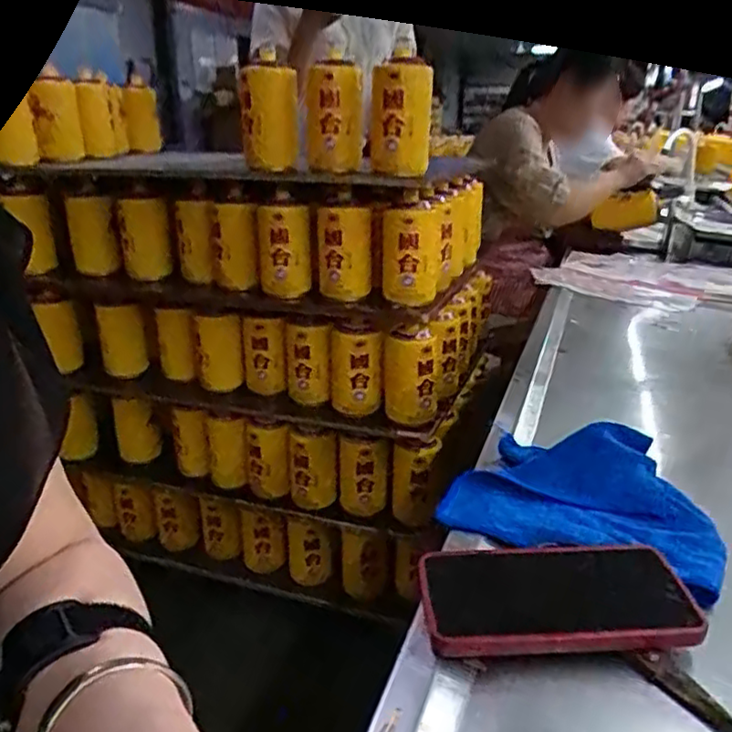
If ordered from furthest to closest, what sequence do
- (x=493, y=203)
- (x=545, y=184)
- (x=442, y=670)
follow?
(x=493, y=203), (x=545, y=184), (x=442, y=670)

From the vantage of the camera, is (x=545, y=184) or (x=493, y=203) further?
(x=493, y=203)

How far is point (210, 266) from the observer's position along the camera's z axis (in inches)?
45.18

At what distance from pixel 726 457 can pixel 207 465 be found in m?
1.000

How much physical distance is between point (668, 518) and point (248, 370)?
0.840 metres

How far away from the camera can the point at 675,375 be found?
114.5 cm

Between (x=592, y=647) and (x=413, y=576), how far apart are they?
2.666ft

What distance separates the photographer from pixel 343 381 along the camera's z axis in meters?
1.103

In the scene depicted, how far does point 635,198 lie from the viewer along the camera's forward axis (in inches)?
62.64

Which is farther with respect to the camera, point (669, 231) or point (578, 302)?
point (669, 231)

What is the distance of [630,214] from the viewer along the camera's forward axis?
5.554 feet

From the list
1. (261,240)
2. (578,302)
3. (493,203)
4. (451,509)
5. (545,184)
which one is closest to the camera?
(451,509)

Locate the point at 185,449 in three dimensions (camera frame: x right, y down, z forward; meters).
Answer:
(-0.361, 0.167, 1.305)

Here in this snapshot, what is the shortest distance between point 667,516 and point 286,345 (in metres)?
0.743

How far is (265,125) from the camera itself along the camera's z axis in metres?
0.985

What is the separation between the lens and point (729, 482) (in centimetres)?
126.8

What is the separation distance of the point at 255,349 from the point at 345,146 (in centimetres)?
40.3

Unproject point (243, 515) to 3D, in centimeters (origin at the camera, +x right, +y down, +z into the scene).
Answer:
(-24.6, 29.9, 130.7)

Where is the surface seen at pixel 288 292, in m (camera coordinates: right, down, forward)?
(-0.127, -0.121, 1.074)

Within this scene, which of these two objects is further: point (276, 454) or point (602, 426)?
point (276, 454)

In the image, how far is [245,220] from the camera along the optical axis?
1057 millimetres

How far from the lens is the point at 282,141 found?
0.993m

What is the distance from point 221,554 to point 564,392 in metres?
0.807
